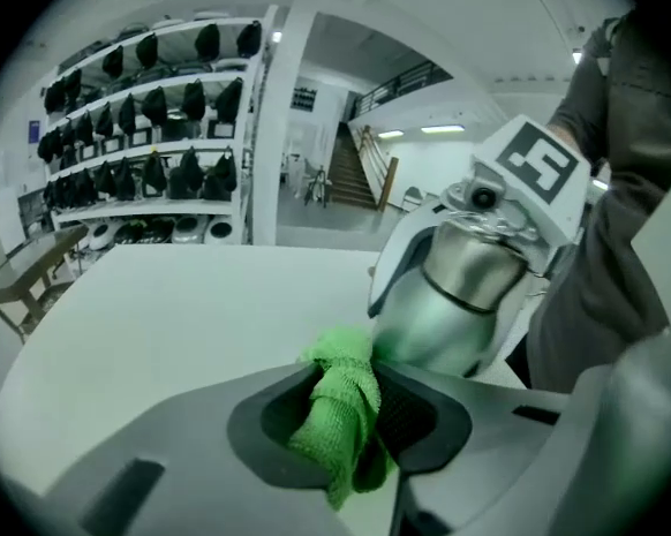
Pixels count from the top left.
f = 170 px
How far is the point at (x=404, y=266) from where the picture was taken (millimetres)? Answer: Close to 140 mm.
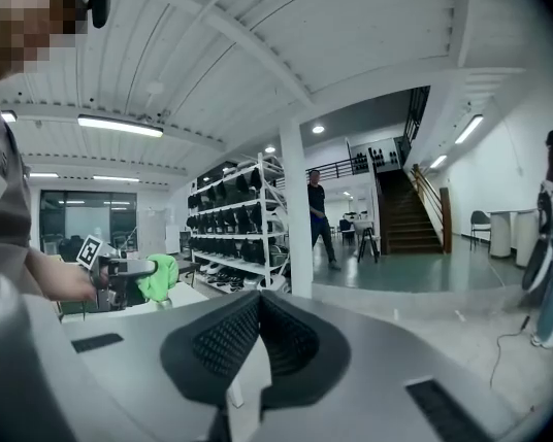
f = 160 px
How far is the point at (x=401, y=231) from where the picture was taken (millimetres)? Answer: Close to 3247 mm.
